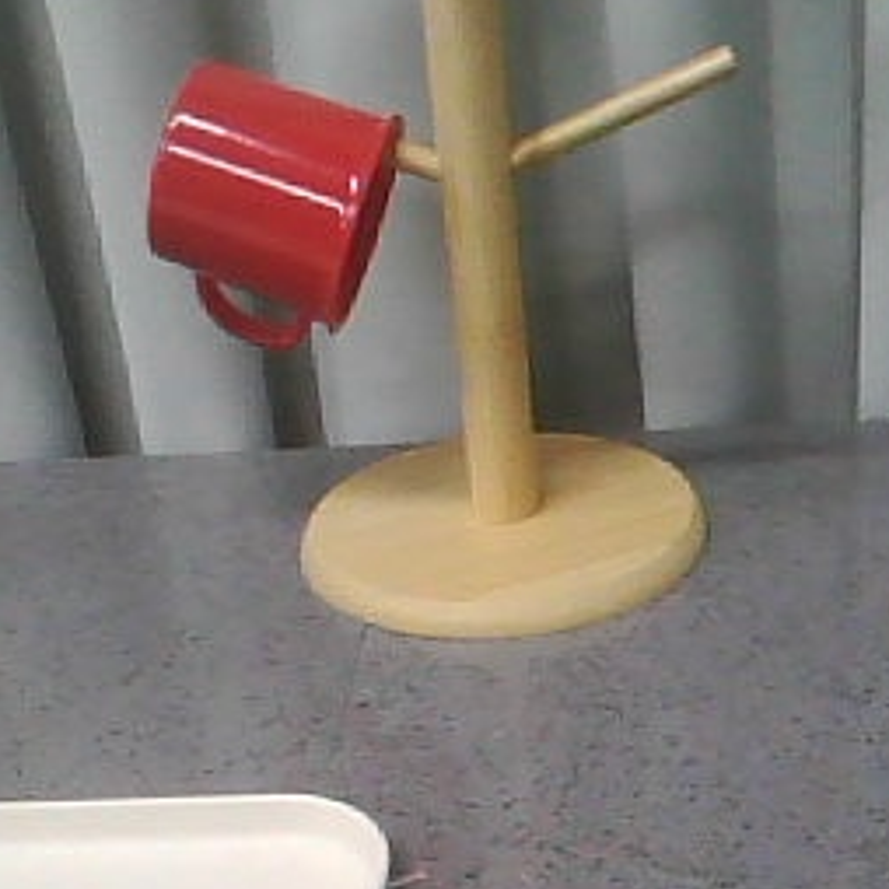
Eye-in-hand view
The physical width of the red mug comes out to 7.3 centimeters.
